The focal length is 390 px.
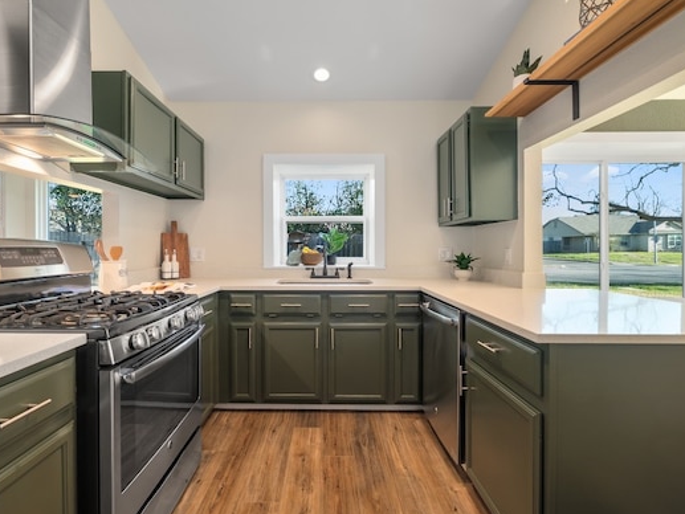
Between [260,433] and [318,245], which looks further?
[318,245]

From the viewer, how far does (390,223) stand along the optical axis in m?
3.51

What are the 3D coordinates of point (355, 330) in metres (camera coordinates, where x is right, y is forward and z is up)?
(0.09, 2.87, -0.54)

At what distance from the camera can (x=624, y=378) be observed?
129cm

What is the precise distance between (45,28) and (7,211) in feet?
7.71

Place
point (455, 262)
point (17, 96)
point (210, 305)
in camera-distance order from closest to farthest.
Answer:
point (17, 96)
point (210, 305)
point (455, 262)

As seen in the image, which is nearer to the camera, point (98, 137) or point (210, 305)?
point (98, 137)

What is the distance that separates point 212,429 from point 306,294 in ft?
3.64

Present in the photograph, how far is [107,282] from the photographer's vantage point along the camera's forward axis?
89.5 inches

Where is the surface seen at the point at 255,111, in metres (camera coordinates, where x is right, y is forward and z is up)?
(-0.80, 3.42, 1.31)

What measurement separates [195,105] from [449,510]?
350cm

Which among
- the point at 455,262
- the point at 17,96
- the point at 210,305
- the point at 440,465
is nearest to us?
the point at 17,96

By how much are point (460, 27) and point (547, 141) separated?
42.5 inches

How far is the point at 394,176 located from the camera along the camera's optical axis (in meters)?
3.49

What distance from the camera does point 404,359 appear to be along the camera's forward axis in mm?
2899

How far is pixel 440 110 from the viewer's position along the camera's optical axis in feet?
11.4

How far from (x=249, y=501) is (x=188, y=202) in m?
2.46

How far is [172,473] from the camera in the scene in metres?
1.77

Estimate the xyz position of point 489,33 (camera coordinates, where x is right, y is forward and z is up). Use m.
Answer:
(1.06, 2.82, 1.62)

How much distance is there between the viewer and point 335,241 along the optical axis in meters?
3.54

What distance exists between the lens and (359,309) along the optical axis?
2.87m

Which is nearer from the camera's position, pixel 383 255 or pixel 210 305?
pixel 210 305

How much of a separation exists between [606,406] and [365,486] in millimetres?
1242
